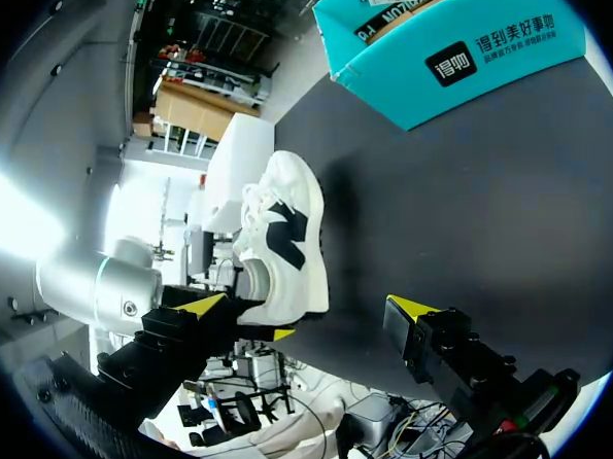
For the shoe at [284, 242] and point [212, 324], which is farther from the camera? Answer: The shoe at [284, 242].
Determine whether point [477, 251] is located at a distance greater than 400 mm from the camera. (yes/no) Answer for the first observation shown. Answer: No.
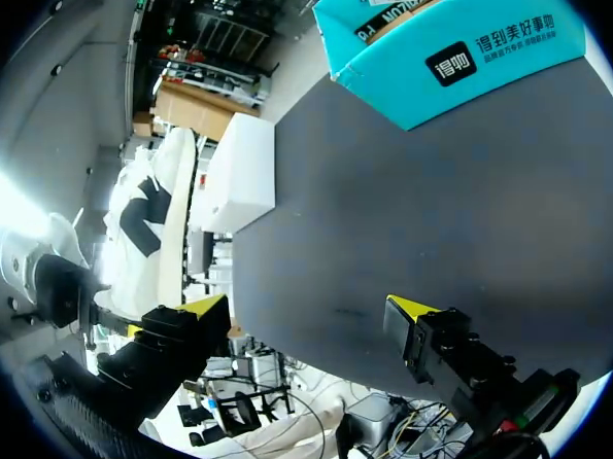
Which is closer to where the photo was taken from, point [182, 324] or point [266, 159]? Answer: Point [182, 324].
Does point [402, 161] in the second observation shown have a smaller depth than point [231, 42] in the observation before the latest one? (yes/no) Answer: Yes.
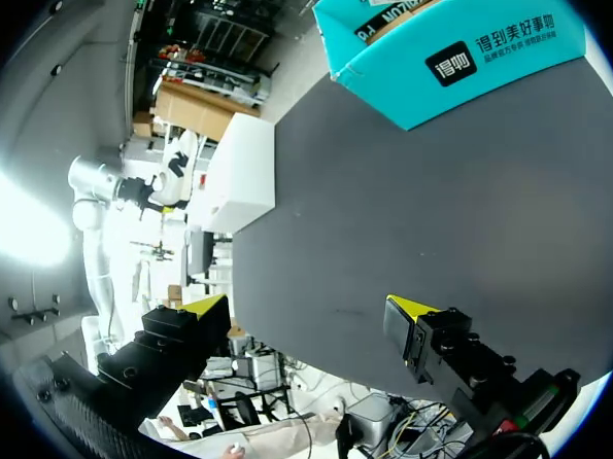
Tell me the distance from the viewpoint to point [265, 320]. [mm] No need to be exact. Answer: 601 mm.
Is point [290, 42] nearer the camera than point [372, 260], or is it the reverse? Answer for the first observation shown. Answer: Point [372, 260].
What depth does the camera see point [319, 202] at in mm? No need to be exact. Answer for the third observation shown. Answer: 447 mm.
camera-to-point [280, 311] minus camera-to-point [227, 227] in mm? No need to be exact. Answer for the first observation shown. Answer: -496 mm.
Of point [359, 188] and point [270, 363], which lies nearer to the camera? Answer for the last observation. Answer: Point [359, 188].
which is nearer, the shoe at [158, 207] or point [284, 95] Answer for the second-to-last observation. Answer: The shoe at [158, 207].
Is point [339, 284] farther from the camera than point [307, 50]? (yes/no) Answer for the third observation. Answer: No.
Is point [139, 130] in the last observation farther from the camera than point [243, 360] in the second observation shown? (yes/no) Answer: Yes.
